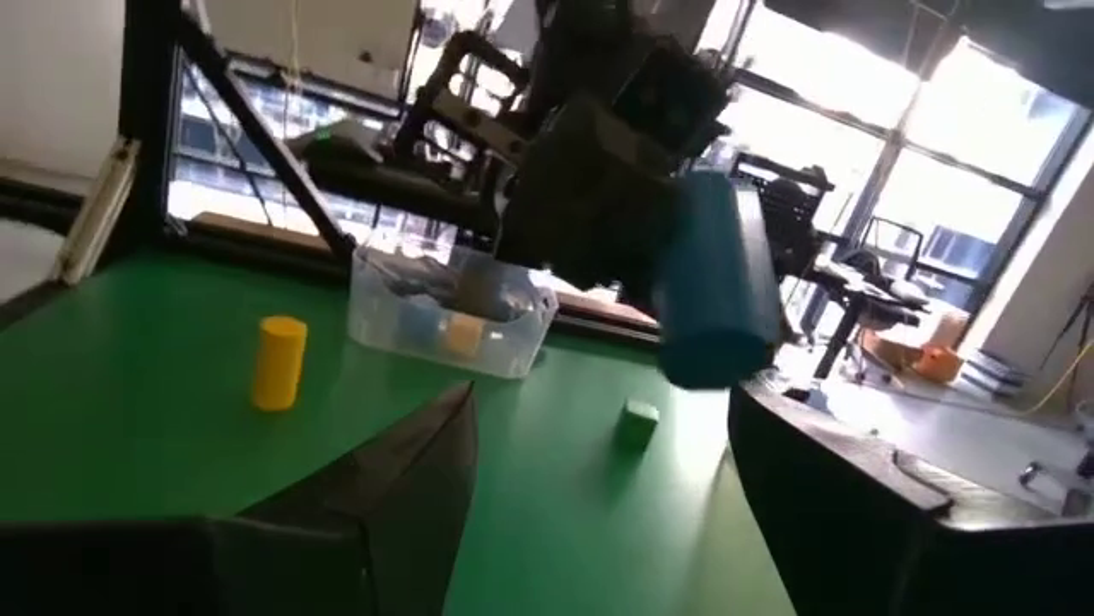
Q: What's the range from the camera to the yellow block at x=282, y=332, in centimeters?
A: 38.1 cm
